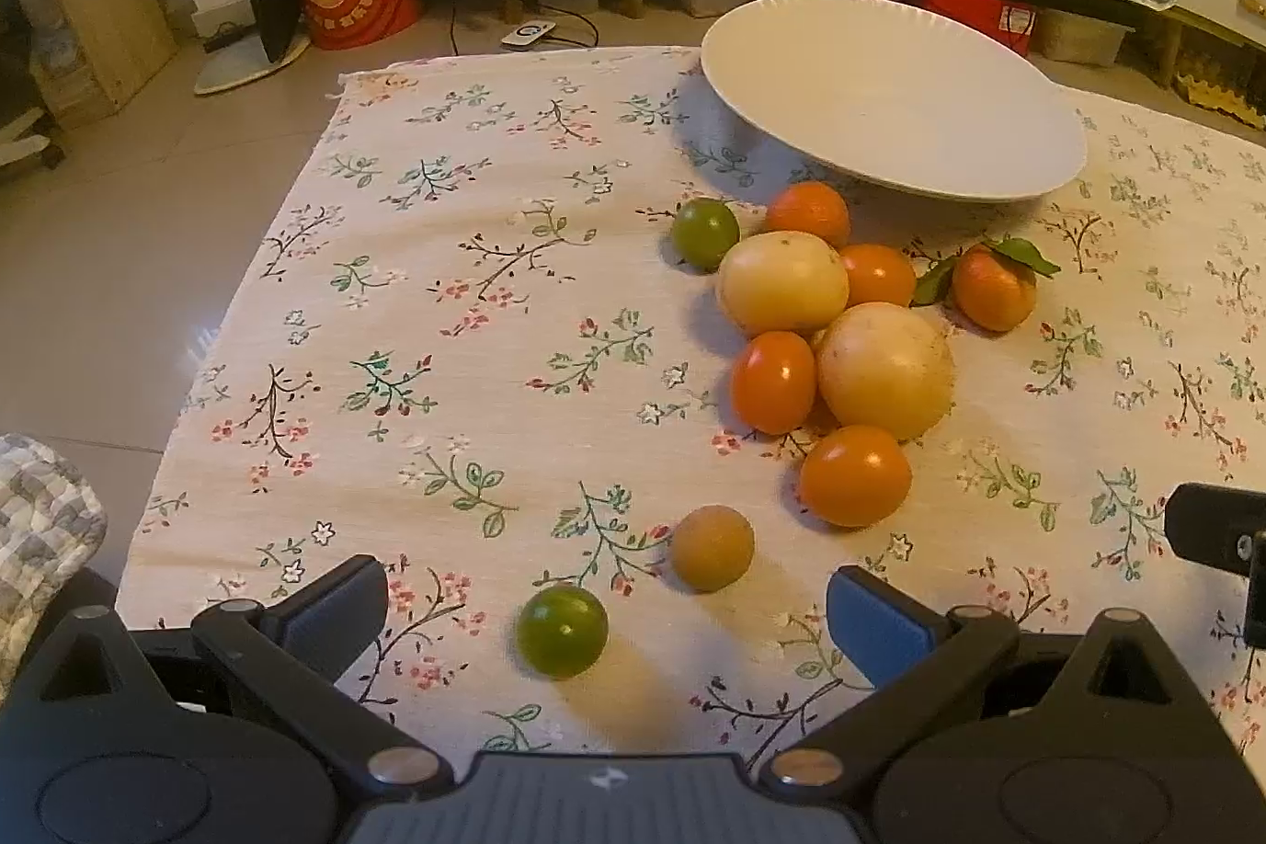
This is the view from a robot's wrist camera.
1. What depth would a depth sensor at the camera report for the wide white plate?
about 35 cm
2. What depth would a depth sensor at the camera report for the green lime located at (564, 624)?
about 19 cm
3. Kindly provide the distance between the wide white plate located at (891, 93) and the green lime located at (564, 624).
about 35 cm
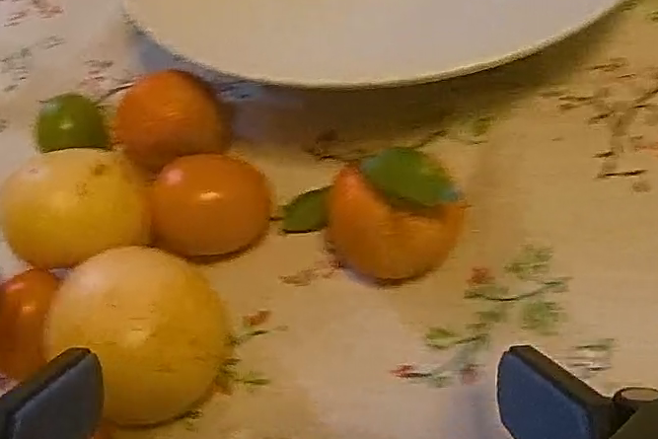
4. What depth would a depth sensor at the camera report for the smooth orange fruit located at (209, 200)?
about 22 cm
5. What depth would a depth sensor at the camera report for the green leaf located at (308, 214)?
about 24 cm
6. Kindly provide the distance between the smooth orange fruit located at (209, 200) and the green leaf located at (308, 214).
about 3 cm
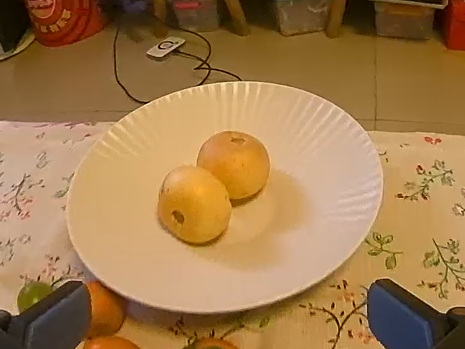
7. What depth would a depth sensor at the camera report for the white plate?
about 32 cm
